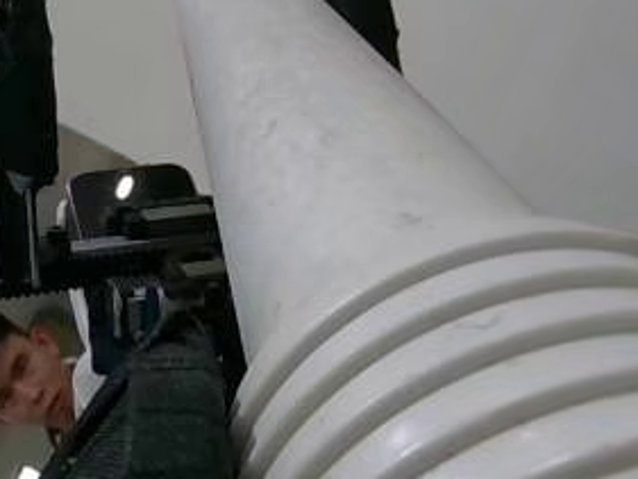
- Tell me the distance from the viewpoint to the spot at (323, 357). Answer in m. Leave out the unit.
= 0.072
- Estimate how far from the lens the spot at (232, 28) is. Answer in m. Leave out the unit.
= 0.153
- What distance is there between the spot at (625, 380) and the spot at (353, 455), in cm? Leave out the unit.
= 2.6
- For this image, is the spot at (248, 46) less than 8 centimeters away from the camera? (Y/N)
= N.
